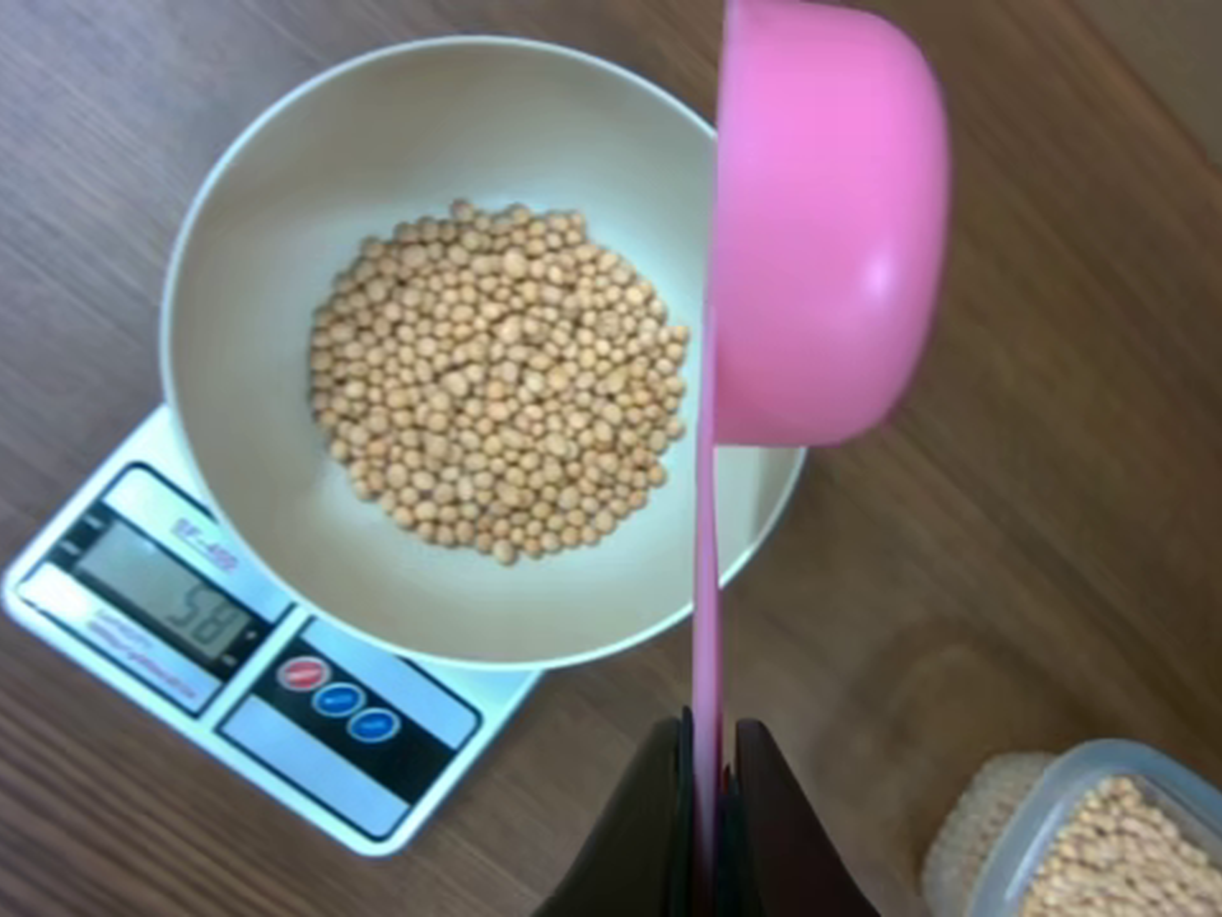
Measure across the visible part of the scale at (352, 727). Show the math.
True span ≈ 15.1 cm
Edge pixels: (71, 500), (460, 775)
Apparent span = √((460 - 71)² + (775 - 500)²) = 476 px
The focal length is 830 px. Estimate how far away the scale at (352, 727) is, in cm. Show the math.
Distance = focal length × true span / apparent span = 830 × 15.1 / 476 = 26.3 cm
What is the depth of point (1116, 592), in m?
0.387
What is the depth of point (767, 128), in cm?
10.6
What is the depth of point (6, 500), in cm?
26.6
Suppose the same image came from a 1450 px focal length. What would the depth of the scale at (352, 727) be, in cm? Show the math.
Distance = focal length × true span / apparent span = 1450 × 15.1 / 476 = 46.0 cm
